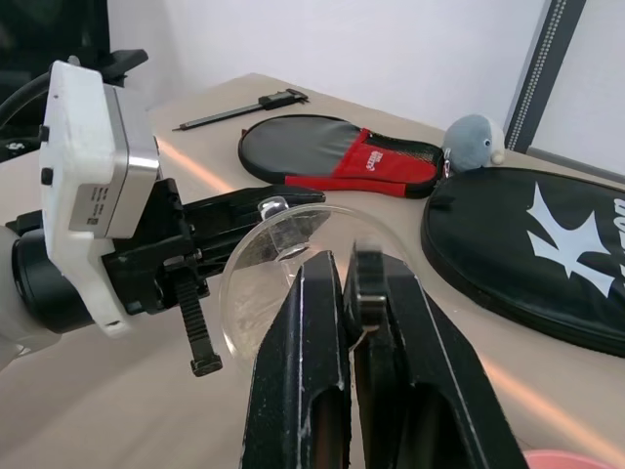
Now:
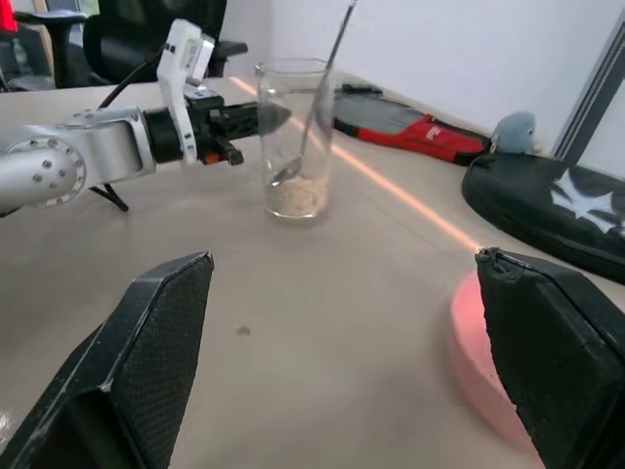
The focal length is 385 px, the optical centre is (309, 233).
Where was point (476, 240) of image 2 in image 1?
hidden
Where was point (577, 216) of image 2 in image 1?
[568, 272]
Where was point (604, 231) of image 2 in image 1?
[605, 292]
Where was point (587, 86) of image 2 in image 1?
[530, 51]
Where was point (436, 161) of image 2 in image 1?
[384, 200]
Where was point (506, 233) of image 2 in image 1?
[488, 307]
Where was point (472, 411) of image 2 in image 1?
out of view
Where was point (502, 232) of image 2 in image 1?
[483, 307]
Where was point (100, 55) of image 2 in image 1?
out of view
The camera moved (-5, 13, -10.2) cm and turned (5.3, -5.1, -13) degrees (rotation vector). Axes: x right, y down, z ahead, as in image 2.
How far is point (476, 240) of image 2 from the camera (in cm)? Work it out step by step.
Same point in image 1: hidden, so can't triangulate
Depth ≈ 39.1 cm
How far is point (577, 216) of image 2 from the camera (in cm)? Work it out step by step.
Same point in image 1: (568, 272)
Lens distortion: small
With the camera's turn undone = (568, 272) rotated by (-5.3, 5.1, 13) degrees = (606, 379)
Disparity in y = 379 - 216 = 163 px
Pixels from centre = 379 - 233 = 146 px
Depth = (focal length × move down - pixels from centre × move ahead) / disparity = (385 × 13 - 146 × (-10.2)) / 163 = (5005 - (-1489.2)) / 163 = 6494.2 / 163 = 39.8 cm
